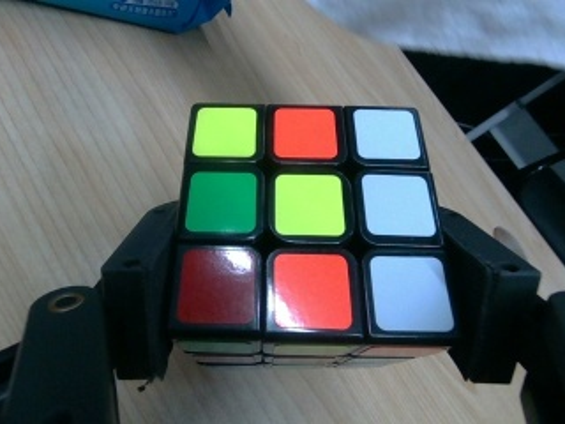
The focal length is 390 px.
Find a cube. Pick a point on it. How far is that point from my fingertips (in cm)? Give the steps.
Where the fingertips would meet: pixel (291, 234), depth: about 11.2 cm
Cube: pixel (308, 221), depth: about 7.1 cm
Ahead = object depth - fingertip depth = 7.1 - 11.2 = -4.1 cm
Right of the fingertips: about 0.0 cm
Down from the fingertips: about -0.5 cm
Distance = sqrt(ahead^2 + right^2 + down^2) = sqrt((-4.1)^2 + 0.0^2 + (-0.5)^2) = 4.1 cm
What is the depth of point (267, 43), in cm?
28.8
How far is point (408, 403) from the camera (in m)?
0.194
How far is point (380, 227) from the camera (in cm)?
7.1
